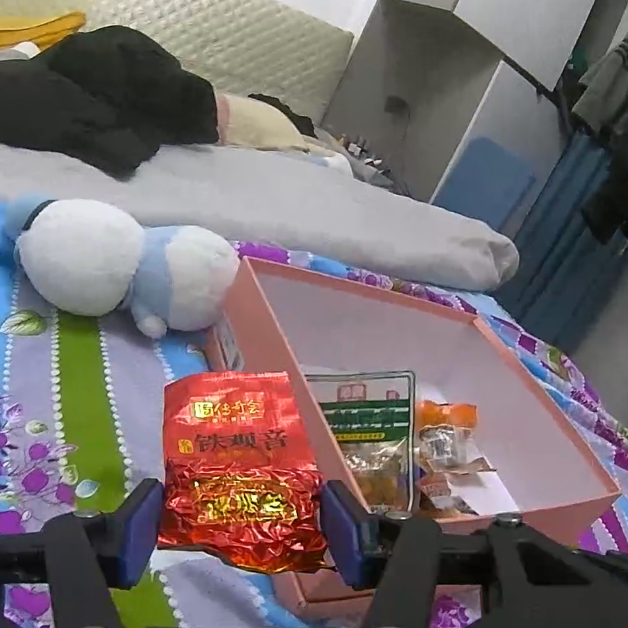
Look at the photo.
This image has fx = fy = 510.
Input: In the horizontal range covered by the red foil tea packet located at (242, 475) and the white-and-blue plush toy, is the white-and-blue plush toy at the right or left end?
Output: left
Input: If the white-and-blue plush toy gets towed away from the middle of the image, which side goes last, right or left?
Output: right
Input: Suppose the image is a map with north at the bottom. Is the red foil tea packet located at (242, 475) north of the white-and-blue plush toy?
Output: yes
